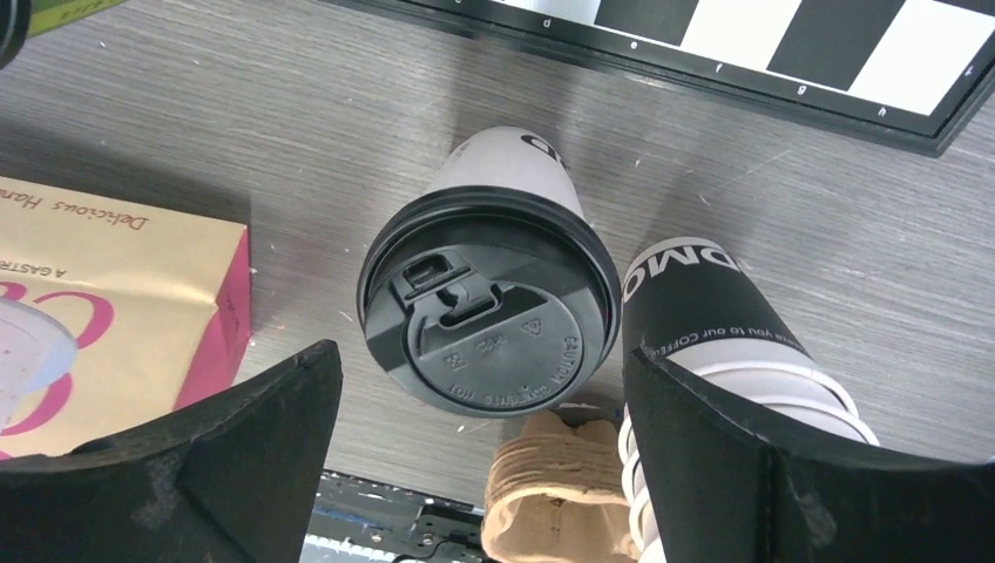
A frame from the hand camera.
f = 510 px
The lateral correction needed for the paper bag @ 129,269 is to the left.
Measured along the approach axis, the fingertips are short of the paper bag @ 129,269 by 8.4 cm.
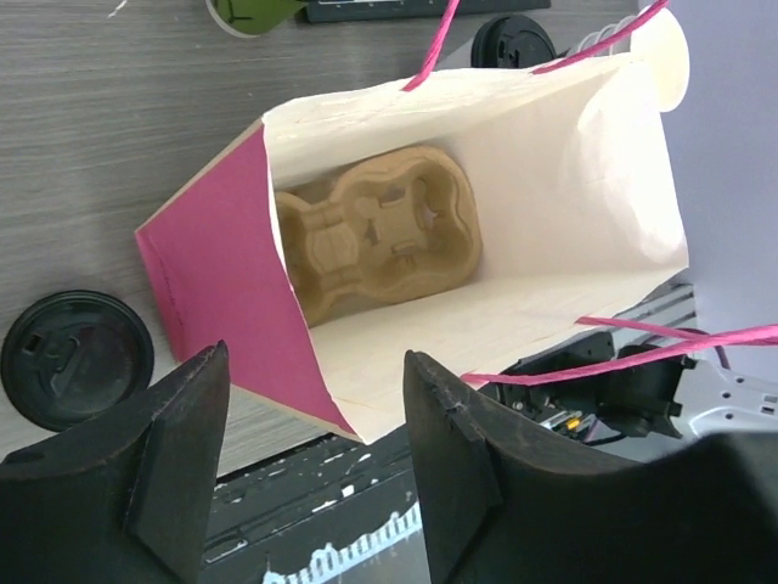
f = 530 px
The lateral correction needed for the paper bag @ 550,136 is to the right.
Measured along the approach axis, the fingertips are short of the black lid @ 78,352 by 11.3 cm.
